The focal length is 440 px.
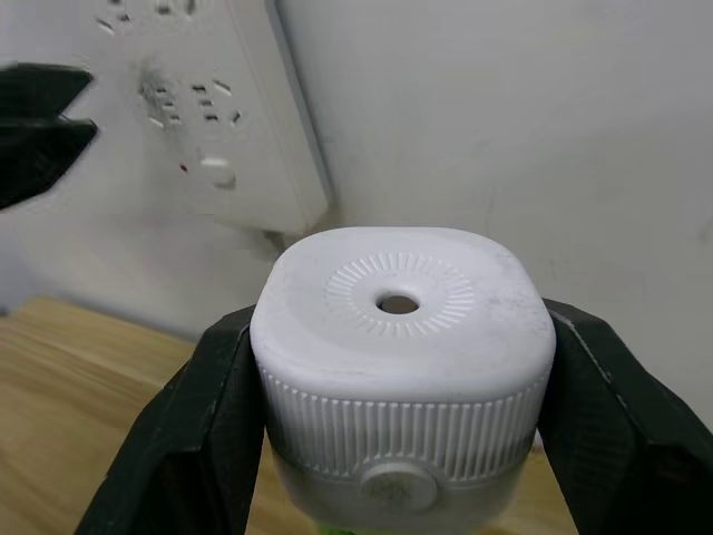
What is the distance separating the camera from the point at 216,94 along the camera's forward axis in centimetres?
17.2

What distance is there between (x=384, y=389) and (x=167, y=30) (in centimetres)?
16.4

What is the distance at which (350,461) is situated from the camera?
0.070 metres

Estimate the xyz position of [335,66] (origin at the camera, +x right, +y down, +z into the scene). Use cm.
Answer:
(-0.9, -8.6, 18.6)

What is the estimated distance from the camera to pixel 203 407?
6.2cm

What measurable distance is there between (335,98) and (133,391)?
337mm

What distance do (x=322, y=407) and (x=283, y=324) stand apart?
1.6 centimetres

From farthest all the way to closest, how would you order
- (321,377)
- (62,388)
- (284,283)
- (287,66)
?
(62,388), (287,66), (284,283), (321,377)

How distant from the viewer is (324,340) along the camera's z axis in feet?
0.234

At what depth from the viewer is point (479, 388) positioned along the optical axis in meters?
0.064

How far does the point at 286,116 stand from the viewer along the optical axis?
17.5cm

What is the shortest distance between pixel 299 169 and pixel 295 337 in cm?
12.7

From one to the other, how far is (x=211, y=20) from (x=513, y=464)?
0.164 m

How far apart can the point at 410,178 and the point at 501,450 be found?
0.490 ft

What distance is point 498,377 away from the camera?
65mm

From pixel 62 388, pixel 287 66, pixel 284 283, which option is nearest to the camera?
pixel 284 283

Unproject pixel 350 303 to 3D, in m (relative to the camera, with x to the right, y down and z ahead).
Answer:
(-0.001, 0.007, 0.083)

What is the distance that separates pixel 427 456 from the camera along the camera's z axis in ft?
0.223

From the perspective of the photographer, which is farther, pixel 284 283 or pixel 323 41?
pixel 323 41

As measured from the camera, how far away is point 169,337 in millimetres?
441

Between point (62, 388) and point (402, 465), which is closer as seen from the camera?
point (402, 465)

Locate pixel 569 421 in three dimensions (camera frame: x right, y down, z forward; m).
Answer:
(0.036, 0.027, 0.074)

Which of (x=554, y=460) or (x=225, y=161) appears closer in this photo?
(x=554, y=460)
